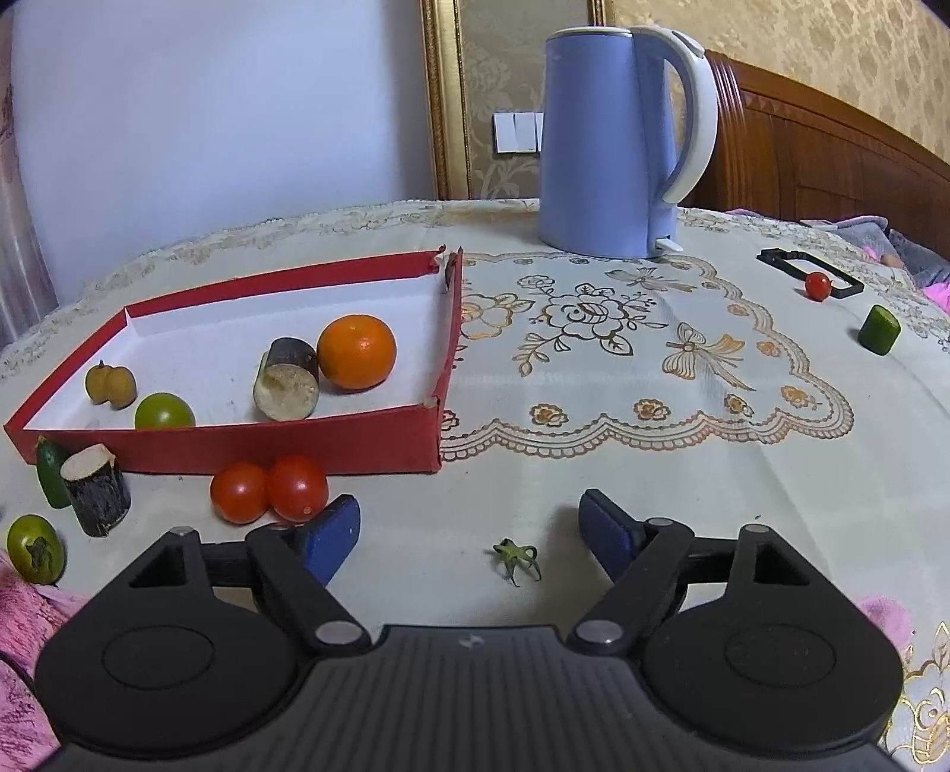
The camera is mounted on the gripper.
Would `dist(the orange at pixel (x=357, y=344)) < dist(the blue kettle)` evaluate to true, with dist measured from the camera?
Yes.
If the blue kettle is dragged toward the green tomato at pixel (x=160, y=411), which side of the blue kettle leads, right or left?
Left.
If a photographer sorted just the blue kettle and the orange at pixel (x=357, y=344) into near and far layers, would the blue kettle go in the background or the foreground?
The background.
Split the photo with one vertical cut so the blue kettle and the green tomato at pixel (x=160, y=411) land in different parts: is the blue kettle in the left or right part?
Right.
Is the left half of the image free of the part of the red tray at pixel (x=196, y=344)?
No.
